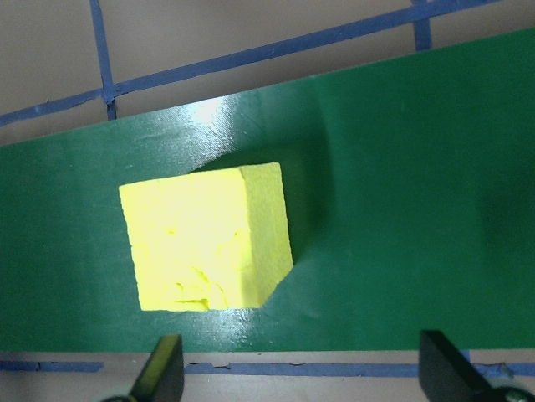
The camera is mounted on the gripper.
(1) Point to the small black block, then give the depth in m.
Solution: Not in the image.
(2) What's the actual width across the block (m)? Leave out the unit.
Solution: 0.080
